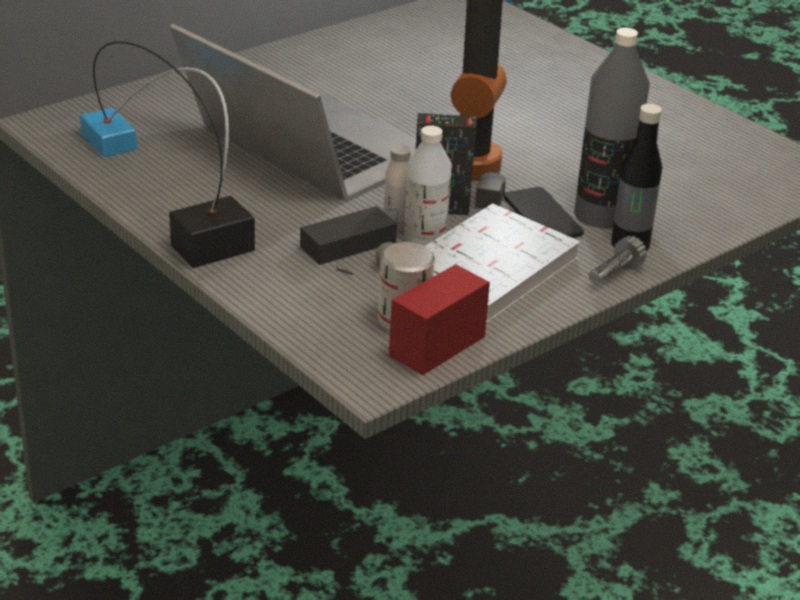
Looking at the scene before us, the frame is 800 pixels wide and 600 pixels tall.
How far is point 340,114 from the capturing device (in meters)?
2.60

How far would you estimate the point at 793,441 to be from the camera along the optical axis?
3298 mm

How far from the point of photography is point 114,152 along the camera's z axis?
8.096 feet

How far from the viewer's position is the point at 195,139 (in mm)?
2529

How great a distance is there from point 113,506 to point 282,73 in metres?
0.94

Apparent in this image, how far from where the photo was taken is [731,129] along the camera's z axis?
2.65 metres

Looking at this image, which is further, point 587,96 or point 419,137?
point 587,96

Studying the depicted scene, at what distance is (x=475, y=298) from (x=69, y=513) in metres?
1.31

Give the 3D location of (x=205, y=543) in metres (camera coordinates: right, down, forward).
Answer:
(-0.381, 0.477, 2.947)

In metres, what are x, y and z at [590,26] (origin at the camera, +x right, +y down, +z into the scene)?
(0.651, -0.935, 5.140)

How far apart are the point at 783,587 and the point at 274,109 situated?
1396 millimetres

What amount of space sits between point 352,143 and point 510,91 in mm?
377

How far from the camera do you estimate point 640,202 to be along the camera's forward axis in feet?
7.34

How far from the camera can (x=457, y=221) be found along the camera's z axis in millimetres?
2345

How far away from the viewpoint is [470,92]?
93.52 inches

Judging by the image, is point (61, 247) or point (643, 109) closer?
point (643, 109)
